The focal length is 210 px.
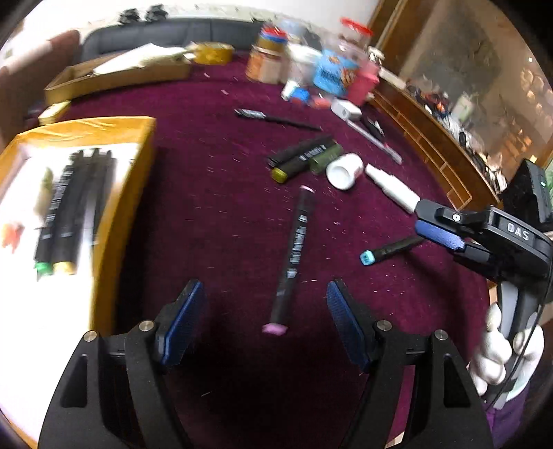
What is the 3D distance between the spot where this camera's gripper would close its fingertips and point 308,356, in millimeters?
70

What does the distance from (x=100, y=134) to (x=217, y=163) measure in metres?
0.147

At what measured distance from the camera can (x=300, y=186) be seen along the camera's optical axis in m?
0.235

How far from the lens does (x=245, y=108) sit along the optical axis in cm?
30.9

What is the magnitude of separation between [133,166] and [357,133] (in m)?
0.410

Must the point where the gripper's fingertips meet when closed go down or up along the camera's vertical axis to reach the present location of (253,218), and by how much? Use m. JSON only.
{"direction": "up", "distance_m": 0.043}

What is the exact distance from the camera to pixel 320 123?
35.1cm

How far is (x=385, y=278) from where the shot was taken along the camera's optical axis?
197mm

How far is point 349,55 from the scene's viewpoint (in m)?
0.344

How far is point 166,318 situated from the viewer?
77 mm

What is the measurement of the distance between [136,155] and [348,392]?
260mm

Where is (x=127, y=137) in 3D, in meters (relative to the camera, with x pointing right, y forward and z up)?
(-0.151, 0.181, 0.098)

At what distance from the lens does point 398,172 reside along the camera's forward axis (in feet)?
1.135

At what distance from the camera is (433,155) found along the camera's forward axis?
74.8cm

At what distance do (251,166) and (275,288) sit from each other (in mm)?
137

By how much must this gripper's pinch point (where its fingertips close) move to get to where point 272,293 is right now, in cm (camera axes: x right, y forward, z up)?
(0.5, 2.8, -1.6)

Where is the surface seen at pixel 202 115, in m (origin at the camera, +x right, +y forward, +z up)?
(-0.092, 0.269, 0.162)

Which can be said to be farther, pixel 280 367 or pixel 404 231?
pixel 404 231

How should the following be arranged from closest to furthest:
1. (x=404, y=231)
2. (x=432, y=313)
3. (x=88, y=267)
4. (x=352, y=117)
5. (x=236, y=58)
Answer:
1. (x=88, y=267)
2. (x=432, y=313)
3. (x=404, y=231)
4. (x=352, y=117)
5. (x=236, y=58)

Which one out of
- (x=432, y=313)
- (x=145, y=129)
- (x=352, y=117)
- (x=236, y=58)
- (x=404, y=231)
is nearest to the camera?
(x=145, y=129)

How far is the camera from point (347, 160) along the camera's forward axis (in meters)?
0.238

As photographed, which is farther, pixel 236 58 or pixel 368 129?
pixel 236 58

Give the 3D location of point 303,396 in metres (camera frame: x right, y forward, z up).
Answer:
(0.027, 0.117, -0.123)

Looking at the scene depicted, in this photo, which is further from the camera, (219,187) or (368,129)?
(368,129)

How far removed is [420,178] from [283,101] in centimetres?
32.7

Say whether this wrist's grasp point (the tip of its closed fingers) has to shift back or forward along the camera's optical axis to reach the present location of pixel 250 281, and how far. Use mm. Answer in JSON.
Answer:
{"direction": "forward", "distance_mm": 29}

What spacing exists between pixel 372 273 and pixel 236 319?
143 millimetres
